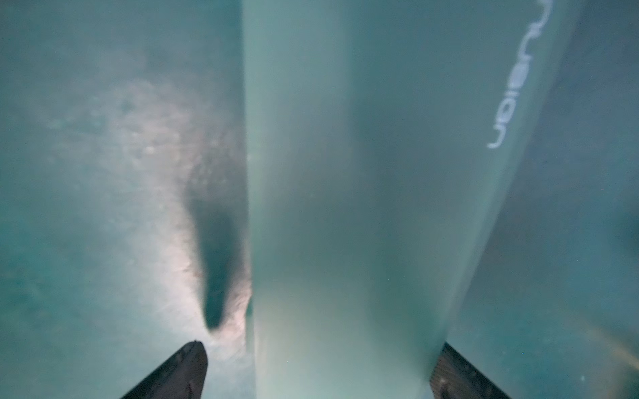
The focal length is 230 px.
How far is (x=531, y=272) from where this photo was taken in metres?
0.103

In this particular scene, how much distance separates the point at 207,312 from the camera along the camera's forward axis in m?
0.093

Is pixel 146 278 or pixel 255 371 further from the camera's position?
pixel 255 371

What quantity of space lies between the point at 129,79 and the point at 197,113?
0.060 feet

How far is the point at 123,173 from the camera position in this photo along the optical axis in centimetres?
7.2

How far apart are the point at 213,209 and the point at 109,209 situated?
0.110 ft

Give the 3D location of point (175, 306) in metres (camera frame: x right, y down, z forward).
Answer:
(-0.059, 0.041, 0.091)

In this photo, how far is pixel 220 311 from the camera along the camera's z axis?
0.093 m

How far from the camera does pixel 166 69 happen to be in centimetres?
6.4

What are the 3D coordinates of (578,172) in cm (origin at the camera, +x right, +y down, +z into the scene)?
(9.8, -1.0, 8.7)

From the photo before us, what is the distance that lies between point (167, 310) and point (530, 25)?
156 millimetres

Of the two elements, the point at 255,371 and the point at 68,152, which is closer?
the point at 68,152

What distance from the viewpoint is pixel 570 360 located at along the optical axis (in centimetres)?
13.1

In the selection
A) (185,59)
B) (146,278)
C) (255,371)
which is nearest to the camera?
(185,59)

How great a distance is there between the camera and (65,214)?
0.074 meters

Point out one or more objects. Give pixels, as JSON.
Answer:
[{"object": "dark green case", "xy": [347, 172]}]

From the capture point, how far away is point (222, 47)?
0.208ft

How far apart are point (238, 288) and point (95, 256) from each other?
0.051 metres
